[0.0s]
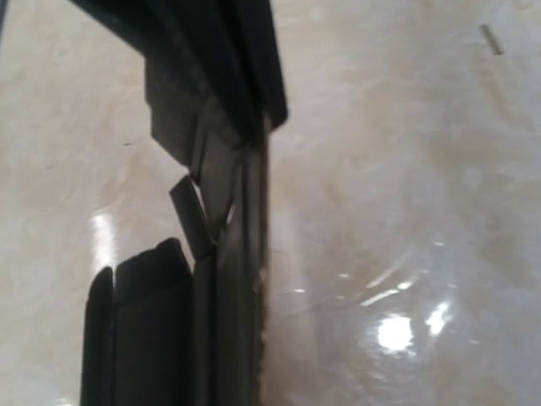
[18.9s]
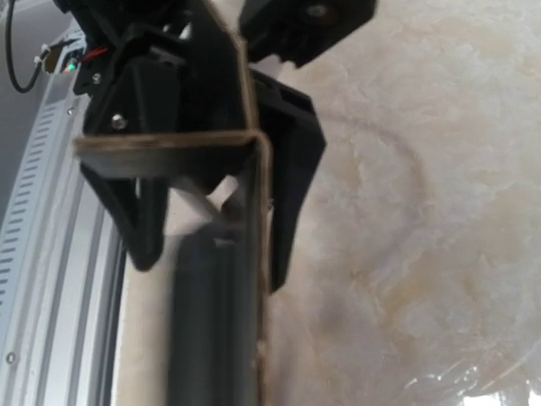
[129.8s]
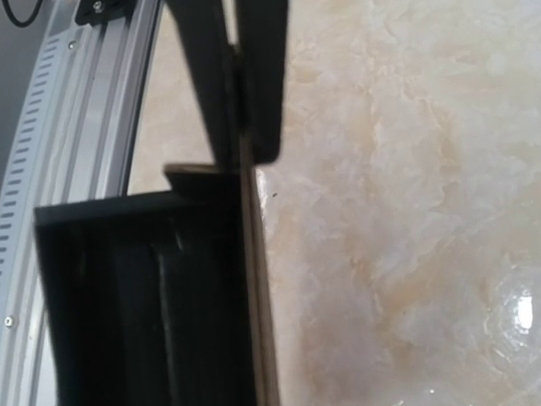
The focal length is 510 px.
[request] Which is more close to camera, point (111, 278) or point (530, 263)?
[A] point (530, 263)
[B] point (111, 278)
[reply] B
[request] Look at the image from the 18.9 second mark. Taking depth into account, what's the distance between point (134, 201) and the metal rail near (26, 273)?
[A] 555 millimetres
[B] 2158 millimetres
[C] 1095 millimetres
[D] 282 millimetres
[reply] D
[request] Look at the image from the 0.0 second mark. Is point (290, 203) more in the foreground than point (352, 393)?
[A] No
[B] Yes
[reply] A
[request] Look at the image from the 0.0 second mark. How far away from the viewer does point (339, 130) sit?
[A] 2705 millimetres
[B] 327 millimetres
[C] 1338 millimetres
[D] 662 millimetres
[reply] B
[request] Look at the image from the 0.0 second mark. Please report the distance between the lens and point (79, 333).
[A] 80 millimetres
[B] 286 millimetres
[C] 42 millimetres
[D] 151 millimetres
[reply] B
